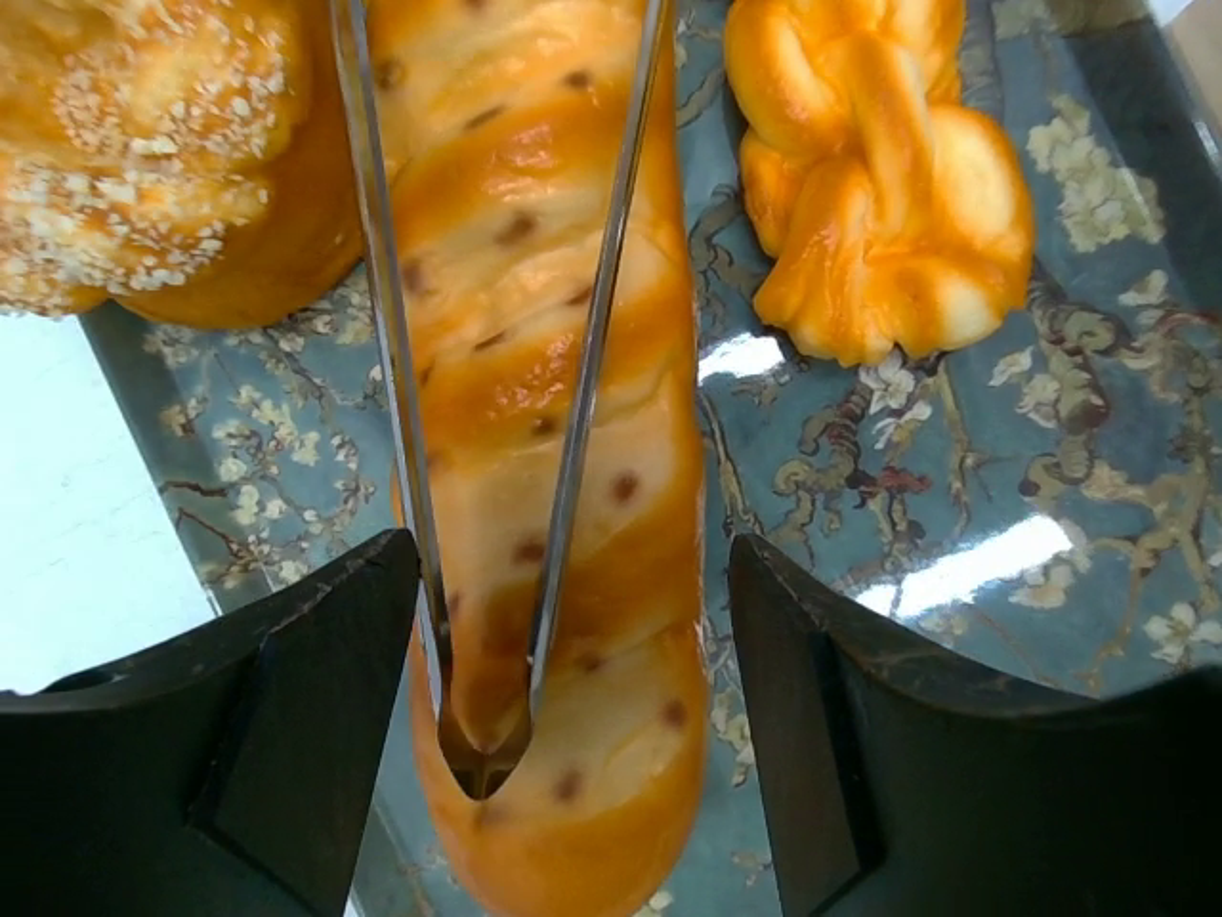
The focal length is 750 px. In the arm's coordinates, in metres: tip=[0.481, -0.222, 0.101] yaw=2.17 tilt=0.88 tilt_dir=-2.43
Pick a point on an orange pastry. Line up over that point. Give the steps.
Orange pastry: pixel (888, 201)
Spot straight below the gripper: (592, 535)
Offset right in the picture ≈ 0.072 m
Offset up in the picture ≈ 0.082 m
Picture right, in the arm's axes = (cos(yaw), sin(yaw)) = (cos(2.17), sin(2.17)) = (-0.564, 0.826)
Picture up, in the arm's axes = (-sin(yaw), cos(yaw)) = (-0.826, -0.564)
Move = offset right * picture right + offset up * picture up = 0.072 * (-0.564, 0.826) + 0.082 * (-0.826, -0.564) = (-0.108, 0.013) m
Goal = tip + move = (0.481, -0.222) + (-0.108, 0.013) = (0.373, -0.209) m
Distance to move = sqrt((-0.108)^2 + 0.013^2) = 0.109 m
Lined up before moving (within 0.02 m)? 0.109 >= 0.02, so no
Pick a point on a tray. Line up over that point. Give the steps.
Tray: pixel (1012, 491)
Spot straight below the gripper: (592, 535)
Offset right in the picture ≈ 0.112 m
Offset up in the picture ≈ 0.008 m
Picture right, in the arm's axes = (cos(yaw), sin(yaw)) = (cos(2.17), sin(2.17)) = (-0.564, 0.826)
Picture up, in the arm's axes = (-sin(yaw), cos(yaw)) = (-0.826, -0.564)
Move = offset right * picture right + offset up * picture up = 0.112 * (-0.564, 0.826) + 0.008 * (-0.826, -0.564) = (-0.070, 0.088) m
Goal = tip + move = (0.481, -0.222) + (-0.070, 0.088) = (0.411, -0.134) m
Distance to move = sqrt((-0.070)^2 + 0.088^2) = 0.112 m
Lined up before moving (within 0.02 m)? 0.112 >= 0.02, so no
